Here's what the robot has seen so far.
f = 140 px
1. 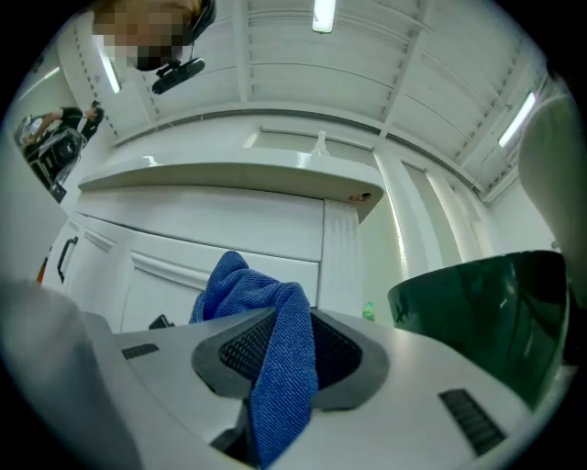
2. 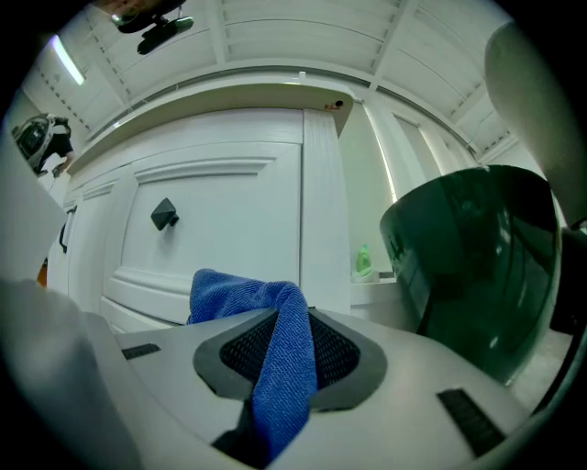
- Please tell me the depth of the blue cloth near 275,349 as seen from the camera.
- 87 mm
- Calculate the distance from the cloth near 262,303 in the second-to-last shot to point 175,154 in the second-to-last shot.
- 270 mm
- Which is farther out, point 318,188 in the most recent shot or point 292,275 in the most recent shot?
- point 318,188 in the most recent shot
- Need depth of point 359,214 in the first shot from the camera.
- 204 mm
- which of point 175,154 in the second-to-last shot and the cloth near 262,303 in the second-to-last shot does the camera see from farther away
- point 175,154 in the second-to-last shot
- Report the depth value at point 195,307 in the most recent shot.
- 93 mm
